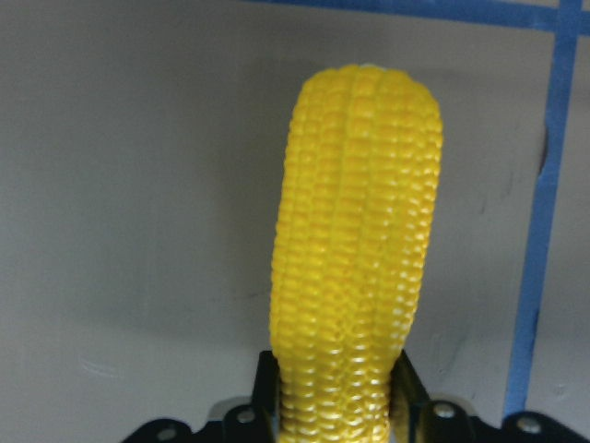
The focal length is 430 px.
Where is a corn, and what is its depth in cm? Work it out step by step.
Pixel: (363, 157)
Edges: (275, 247), (422, 266)
Size in pixels = √((422 − 275)² + (266 − 247)²) = 148 px
True size ≈ 4.8 cm
Depth = focal length × true size ÷ size in pixels = 430 × 4.8 ÷ 148 = 13.9 cm
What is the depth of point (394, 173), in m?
0.130
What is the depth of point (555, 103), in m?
0.175
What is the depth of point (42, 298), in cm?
17.5
